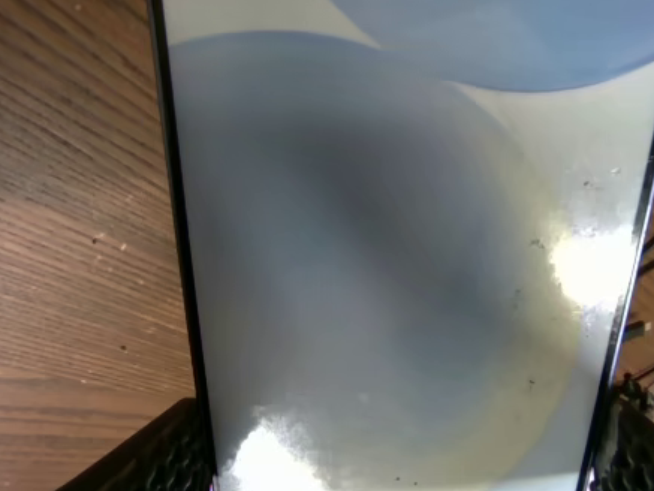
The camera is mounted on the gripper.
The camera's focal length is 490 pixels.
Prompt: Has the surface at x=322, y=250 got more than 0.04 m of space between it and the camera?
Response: yes

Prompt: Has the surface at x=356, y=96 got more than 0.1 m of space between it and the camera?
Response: no

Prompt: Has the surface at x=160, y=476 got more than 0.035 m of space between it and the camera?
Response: yes

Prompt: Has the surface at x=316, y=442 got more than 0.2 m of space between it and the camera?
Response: no

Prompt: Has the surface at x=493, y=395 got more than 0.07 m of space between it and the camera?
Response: yes

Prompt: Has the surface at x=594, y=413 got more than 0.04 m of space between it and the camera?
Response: yes

